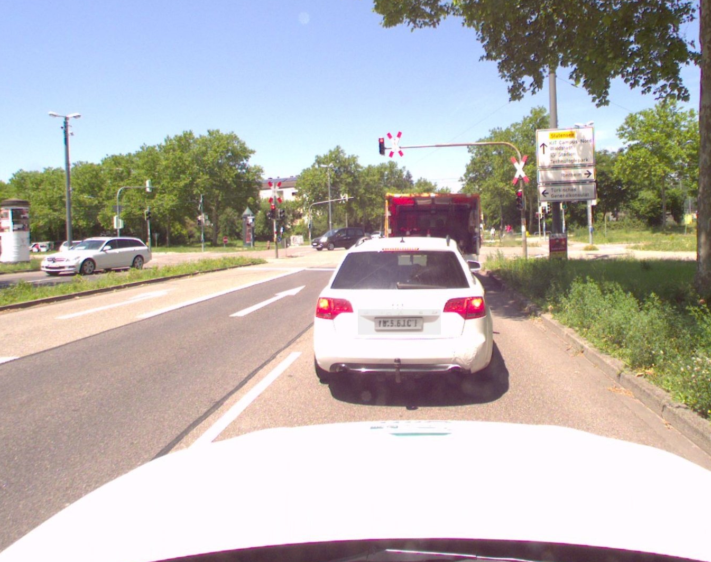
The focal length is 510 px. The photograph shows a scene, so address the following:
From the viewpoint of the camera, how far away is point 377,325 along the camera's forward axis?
4460 mm

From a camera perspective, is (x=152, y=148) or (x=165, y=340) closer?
(x=165, y=340)

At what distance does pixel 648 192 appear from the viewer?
56.2 meters

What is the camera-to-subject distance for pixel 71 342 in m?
7.72

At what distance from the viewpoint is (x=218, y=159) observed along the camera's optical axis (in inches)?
2662

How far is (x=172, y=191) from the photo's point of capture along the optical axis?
7259 centimetres

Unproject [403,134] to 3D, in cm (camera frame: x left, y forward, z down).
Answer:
(-247, 2494, -731)

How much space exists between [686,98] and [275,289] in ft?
34.2

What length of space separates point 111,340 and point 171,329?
94cm

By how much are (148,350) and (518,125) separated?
187 ft

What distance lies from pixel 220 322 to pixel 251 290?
4867mm

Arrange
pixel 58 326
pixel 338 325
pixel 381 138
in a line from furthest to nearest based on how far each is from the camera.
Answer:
pixel 381 138 → pixel 58 326 → pixel 338 325

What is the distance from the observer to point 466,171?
6655 cm

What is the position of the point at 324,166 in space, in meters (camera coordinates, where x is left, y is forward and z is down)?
(4.14, 72.13, -16.09)

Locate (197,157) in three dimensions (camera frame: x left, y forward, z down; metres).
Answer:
(20.61, 68.95, -16.41)

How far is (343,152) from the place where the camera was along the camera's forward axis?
7690 centimetres

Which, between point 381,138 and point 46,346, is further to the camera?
point 381,138

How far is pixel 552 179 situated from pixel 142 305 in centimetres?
1363

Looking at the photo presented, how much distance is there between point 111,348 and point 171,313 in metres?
3.08

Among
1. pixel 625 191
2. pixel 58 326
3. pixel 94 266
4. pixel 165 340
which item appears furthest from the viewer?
pixel 625 191

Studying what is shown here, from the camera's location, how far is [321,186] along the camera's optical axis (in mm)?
73410

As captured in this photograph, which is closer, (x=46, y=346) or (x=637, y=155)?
(x=46, y=346)

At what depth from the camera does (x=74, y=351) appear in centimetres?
720
